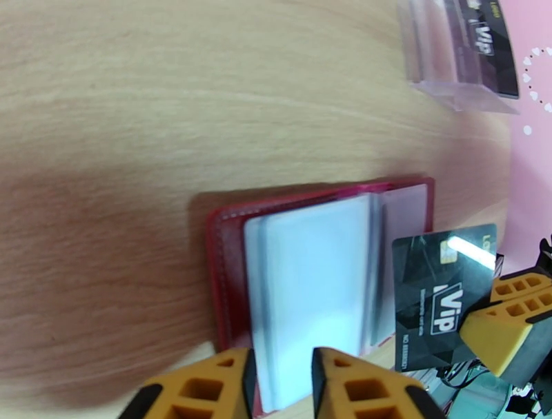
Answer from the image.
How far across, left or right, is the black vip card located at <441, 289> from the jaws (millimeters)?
Right by 77 mm.
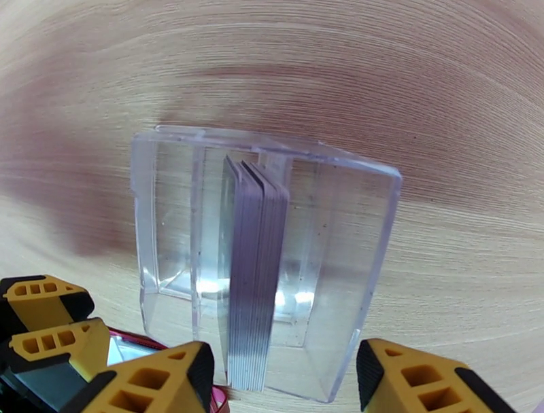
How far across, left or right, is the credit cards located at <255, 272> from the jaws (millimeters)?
Left by 10 mm.
